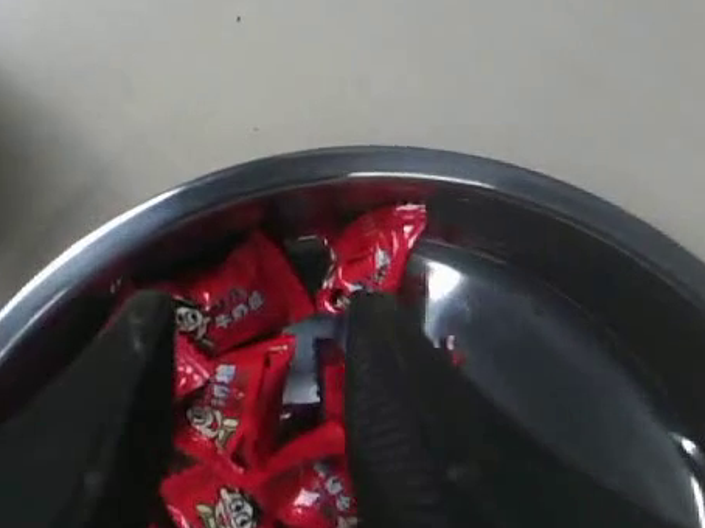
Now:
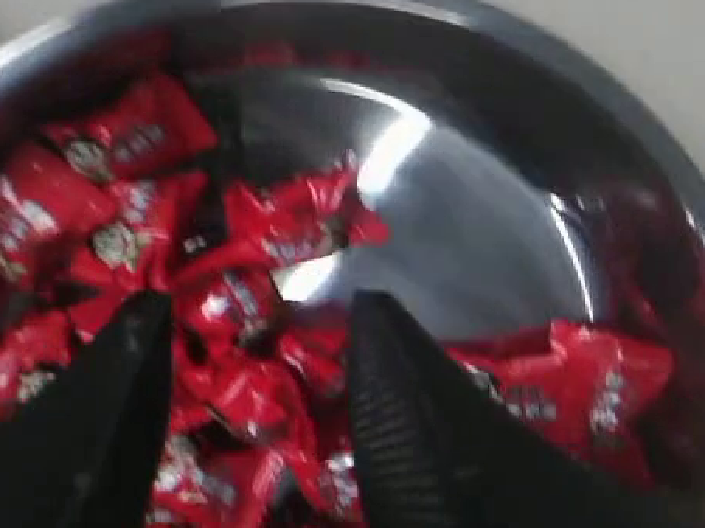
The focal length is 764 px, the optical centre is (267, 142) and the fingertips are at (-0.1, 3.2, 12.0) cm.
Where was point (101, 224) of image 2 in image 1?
[197, 393]
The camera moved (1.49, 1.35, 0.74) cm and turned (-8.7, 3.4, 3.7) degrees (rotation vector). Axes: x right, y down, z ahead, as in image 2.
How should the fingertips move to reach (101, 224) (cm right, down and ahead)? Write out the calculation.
Same point in image 1: (197, 393)
Lens distortion: small
With the camera's turn undone = (197, 393) rotated by (8.7, -3.4, -3.7) degrees = (167, 276)
Parallax in x = 167 − 101 = 66 px
Pixels from centre = 167 − 267 = -100 px
Depth = (focal length × move right − pixels from centre × move ahead) ÷ parallax = (764 × 1.49 − (-100) × 0.74) ÷ 66 = (1138.36 − (-74)) ÷ 66 = 1212.36 ÷ 66 = 18.4 cm
Right of the camera = (x − centre x) × depth ÷ focal length = (101 − 267) × 18.4 ÷ 764 = -4.0 cm
Down from the camera = (y − centre y) × depth ÷ focal length = (224 − 142) × 18.4 ÷ 764 = 2.0 cm
Offset = (right, down, depth) − fingertips = (-4.0, 2.0, 18.4) − (-0.1, 3.2, 12.0) = (-3.9, -1.2, 6.4) cm
Would closing now pinch that exact spot? no
